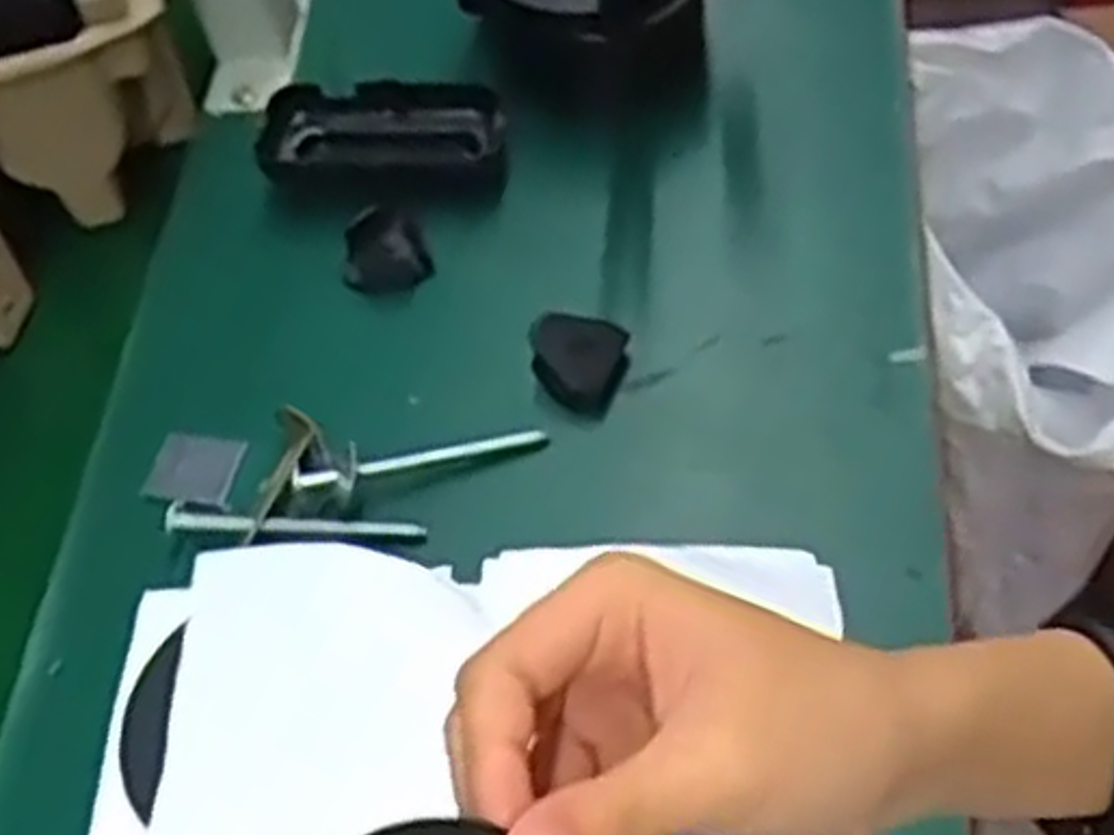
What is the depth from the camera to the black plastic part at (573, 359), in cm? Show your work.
Edges: (579, 314), (579, 417)
Real size across the view ~ 4.2 cm
Size in pixels = 417 - 314 = 103 px
Focal length ~ 1400 px
Depth = focal length * real size / size in pixels = 1400 * 4.2 / 103 = 57.1 cm
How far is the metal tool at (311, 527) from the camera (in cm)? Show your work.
Edges: (165, 520), (426, 539)
Real size across the view ~ 10.2 cm
Size in pixels = sqrt((426 - 165)**2 + (539 - 520)**2) = 262 px
Depth = focal length * real size / size in pixels = 1400 * 10.2 / 262 = 54.5 cm
